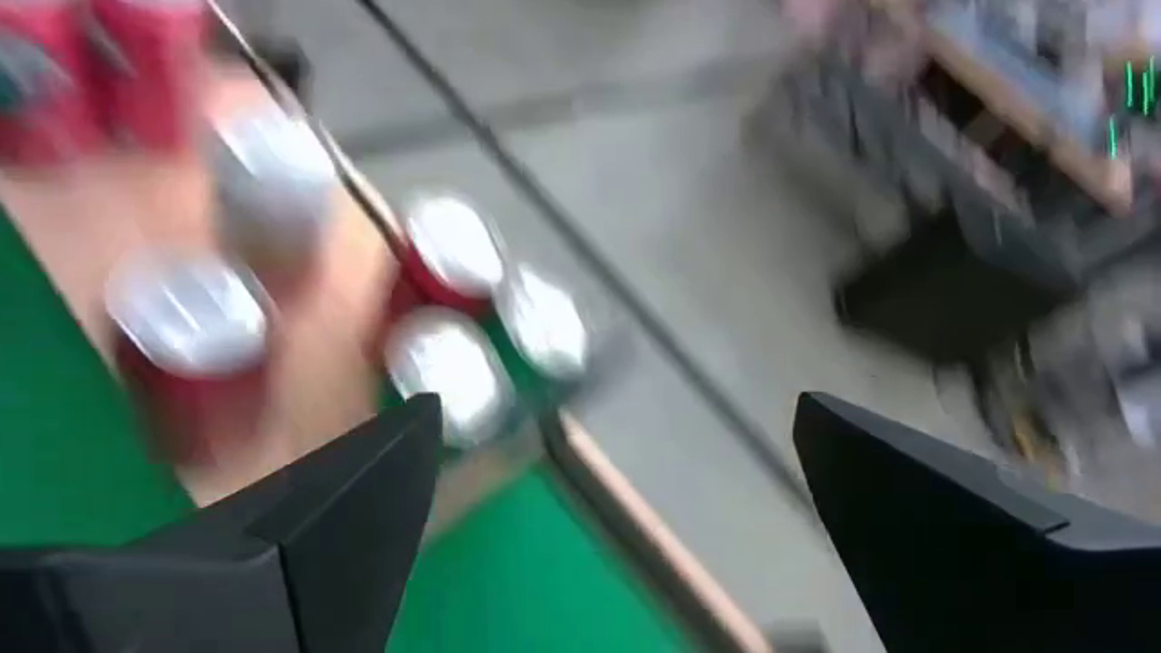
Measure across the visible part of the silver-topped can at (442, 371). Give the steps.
Physical size ≈ 6.7 cm
Endpoints: (393, 335), (506, 417)
Size in pixels = sqrt((506 - 393)^2 + (417 - 335)^2) = 140 px
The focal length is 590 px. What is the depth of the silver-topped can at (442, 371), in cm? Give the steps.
Depth = focal length * physical size / size in pixels = 590 * 6.7 / 140 = 28.2 cm
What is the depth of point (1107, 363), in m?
2.73
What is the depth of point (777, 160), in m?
2.79
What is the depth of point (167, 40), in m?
0.34
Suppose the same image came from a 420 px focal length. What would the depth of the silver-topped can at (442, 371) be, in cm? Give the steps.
Depth = focal length * physical size / size in pixels = 420 * 6.7 / 140 = 20.1 cm
